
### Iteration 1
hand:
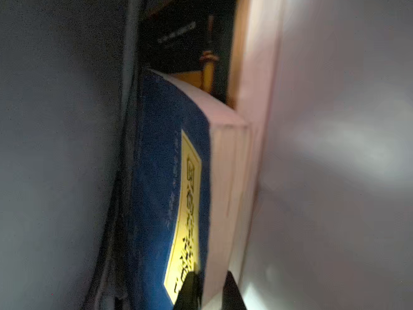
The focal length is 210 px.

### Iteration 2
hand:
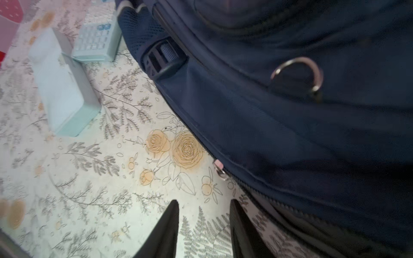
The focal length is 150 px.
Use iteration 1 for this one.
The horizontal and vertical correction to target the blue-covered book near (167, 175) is 22 mm left and 30 mm up.
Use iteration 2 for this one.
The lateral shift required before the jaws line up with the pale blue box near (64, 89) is 193 mm left.
